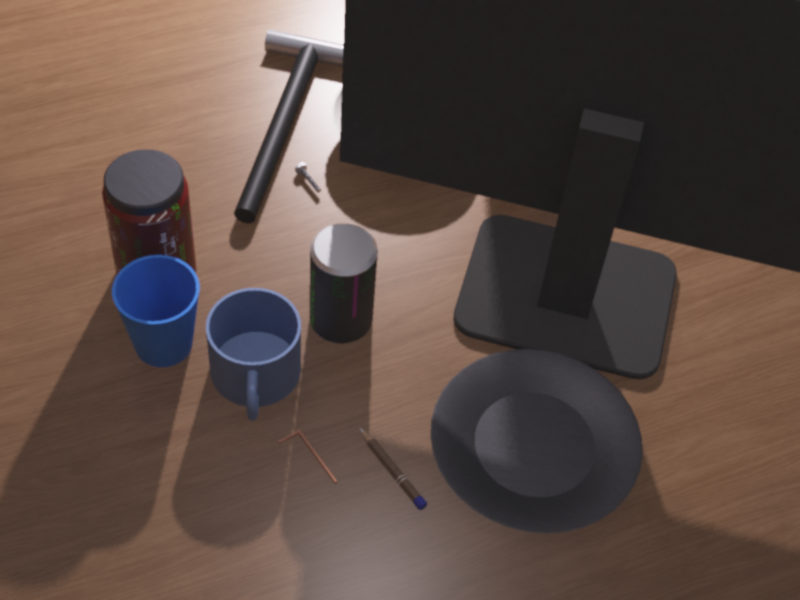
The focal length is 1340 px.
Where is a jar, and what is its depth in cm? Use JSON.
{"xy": [147, 208], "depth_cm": 128.0}
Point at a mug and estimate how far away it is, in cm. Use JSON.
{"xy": [254, 339], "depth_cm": 137.6}
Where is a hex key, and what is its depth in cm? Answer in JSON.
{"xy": [312, 450], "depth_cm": 130.2}
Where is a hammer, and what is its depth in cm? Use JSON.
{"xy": [284, 111], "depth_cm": 154.2}
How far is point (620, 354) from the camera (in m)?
1.384
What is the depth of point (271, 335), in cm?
138.0
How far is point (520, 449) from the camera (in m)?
1.316
